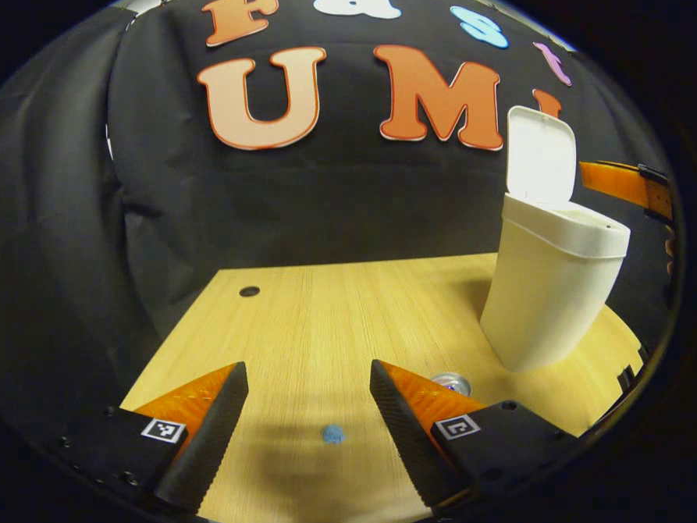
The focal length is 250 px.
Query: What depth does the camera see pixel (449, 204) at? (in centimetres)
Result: Roughly 58.5 cm
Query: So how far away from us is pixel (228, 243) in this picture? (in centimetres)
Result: Roughly 56.7 cm
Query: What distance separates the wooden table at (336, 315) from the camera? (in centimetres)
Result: Roughly 41.8 cm
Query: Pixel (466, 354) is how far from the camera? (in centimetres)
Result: Roughly 31.7 cm
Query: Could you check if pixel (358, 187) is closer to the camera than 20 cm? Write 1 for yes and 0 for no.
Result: 0
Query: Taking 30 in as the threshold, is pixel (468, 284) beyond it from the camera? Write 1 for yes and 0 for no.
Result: 0
